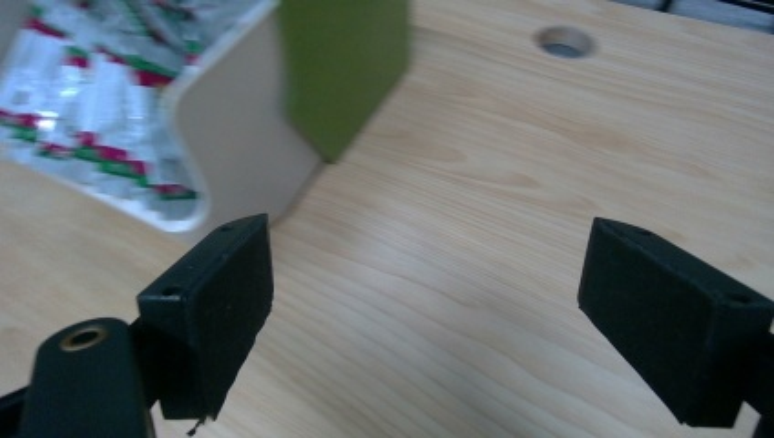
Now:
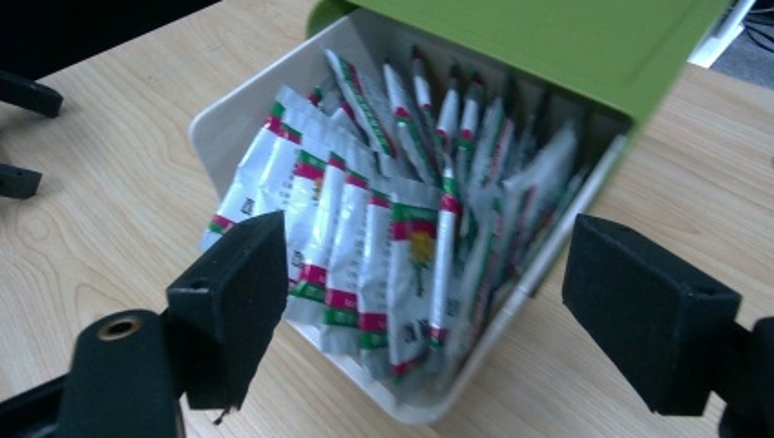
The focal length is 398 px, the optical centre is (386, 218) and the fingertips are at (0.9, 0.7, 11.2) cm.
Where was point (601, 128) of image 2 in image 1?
out of view
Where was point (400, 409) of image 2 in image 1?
[169, 221]
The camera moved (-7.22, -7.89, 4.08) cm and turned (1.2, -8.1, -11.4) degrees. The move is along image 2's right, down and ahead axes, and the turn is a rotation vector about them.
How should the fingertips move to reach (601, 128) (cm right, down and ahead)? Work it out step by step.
In image 1: out of view, so can't triangulate
Depth by eye ≈ 15.5 cm
Right of the camera = (x - centre x) * depth / focal length = (601 - 386) * 15.5 / 398 = 8.4 cm
Down from the camera = (y - centre y) * depth / focal length = (128 - 218) * 15.5 / 398 = -3.5 cm
Offset = (right, down, depth) - fingertips = (8.4, -3.5, 15.5) - (0.9, 0.7, 11.2) = (7.5, -4.2, 4.3) cm
Between the fingers? no
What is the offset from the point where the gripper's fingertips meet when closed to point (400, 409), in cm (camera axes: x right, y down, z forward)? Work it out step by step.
In image 1: (169, 221)
Lens distortion: small
Without the rotation = (169, 221) rotated by (-1.2, 8.1, 11.4) degrees = (240, 194)
Disparity in y = 194 - 409 = -215 px
Pixels from centre = 194 - 218 = -24 px
Depth = (focal length * move down - pixels from centre * move ahead) / disparity = (398 * (-7.89) - (-24) * 4.08) / (-215) = (-3140.22 - (-97.92)) / (-215) = -3042.3 / (-215) = 14.2 cm
Right of the camera = (x - centre x) * depth / focal length = (400 - 386) * 14.2 / 398 = 0.5 cm
Down from the camera = (y - centre y) * depth / focal length = (409 - 218) * 14.2 / 398 = 6.8 cm
Offset = (right, down, depth) - fingertips = (0.5, 6.8, 14.2) - (0.9, 0.7, 11.2) = (-0.4, 6.1, 3.0) cm
Between the fingers? no
